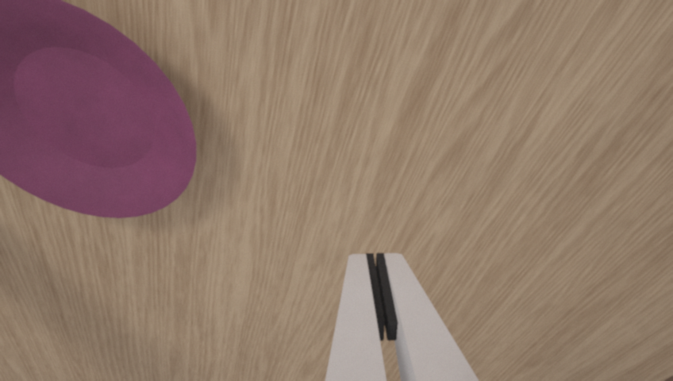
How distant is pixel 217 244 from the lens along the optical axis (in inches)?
13.71

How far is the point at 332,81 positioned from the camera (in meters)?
0.249

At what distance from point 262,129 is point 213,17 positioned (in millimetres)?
79

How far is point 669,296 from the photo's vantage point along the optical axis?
378 millimetres

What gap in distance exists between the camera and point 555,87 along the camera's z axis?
248 mm

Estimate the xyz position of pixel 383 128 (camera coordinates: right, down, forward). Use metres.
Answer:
(0.034, -0.045, 0.269)

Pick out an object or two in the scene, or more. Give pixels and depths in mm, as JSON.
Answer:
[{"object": "plate", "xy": [88, 114], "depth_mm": 264}]

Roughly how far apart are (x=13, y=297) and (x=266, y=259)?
11.46 inches

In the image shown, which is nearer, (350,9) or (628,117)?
(350,9)

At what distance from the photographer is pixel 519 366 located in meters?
0.470

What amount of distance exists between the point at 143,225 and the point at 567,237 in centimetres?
37.7

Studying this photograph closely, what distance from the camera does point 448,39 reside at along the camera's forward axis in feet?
0.756

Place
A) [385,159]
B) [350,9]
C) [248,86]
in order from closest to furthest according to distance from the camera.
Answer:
[350,9] → [248,86] → [385,159]

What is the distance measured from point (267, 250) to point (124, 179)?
13.3 cm

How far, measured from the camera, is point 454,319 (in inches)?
16.22

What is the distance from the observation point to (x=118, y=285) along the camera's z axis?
1.278ft

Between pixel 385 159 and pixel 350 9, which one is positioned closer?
pixel 350 9

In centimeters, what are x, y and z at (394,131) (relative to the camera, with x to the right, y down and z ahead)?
(4.2, -4.3, 27.1)
